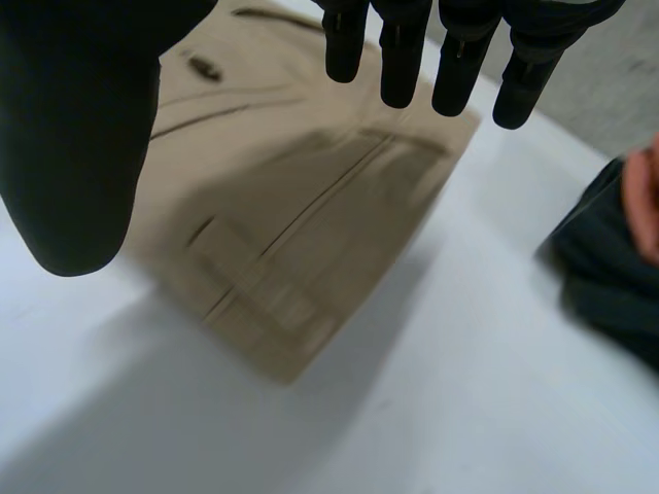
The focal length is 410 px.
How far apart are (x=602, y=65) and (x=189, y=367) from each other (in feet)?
2.078

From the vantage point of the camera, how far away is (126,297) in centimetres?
15.3

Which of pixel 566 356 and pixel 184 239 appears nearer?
pixel 184 239

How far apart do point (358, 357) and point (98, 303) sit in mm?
106

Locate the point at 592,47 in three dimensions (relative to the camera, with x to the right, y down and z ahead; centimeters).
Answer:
(35.1, -25.8, 52.9)

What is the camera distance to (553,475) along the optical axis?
0.175 m

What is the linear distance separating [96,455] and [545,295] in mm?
259

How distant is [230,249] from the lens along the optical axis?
188 millimetres

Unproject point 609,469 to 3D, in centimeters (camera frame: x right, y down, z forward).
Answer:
(13.3, 10.7, 18.9)

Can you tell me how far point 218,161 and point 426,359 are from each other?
14.3 cm

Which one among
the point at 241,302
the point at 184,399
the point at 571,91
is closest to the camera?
the point at 184,399

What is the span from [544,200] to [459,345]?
0.230 metres

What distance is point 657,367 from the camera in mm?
247

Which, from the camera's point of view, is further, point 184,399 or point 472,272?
point 472,272

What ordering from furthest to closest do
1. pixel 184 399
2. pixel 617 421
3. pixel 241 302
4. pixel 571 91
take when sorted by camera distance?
pixel 571 91 → pixel 617 421 → pixel 241 302 → pixel 184 399

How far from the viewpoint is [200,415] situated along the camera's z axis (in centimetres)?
13.6

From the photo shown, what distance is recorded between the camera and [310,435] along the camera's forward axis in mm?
146

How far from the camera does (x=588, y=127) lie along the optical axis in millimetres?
572

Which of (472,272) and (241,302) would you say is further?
(472,272)

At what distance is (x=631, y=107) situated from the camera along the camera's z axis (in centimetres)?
53.7

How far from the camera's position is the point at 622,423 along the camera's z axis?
213 millimetres

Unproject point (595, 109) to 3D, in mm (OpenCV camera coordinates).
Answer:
(375, -186, 558)

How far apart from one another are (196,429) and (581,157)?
568 mm
